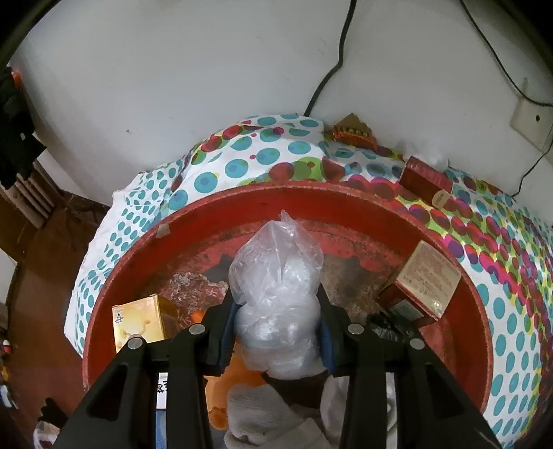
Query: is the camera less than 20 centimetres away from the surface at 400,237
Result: Yes
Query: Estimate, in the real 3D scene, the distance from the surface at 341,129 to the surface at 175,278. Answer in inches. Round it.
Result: 10 inches
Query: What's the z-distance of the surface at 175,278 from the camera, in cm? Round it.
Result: 17 centimetres
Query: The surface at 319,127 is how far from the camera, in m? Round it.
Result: 0.25 metres
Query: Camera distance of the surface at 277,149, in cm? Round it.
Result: 22 centimetres
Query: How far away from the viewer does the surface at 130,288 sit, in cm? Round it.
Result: 15 centimetres
